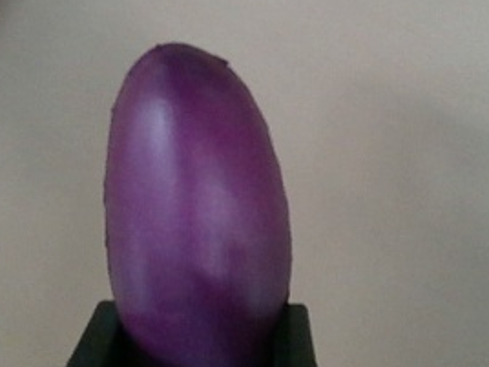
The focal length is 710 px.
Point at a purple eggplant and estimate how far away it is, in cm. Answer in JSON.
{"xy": [196, 203], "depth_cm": 12.5}
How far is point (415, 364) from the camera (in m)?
0.306
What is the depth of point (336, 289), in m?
0.306
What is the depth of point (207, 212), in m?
0.125
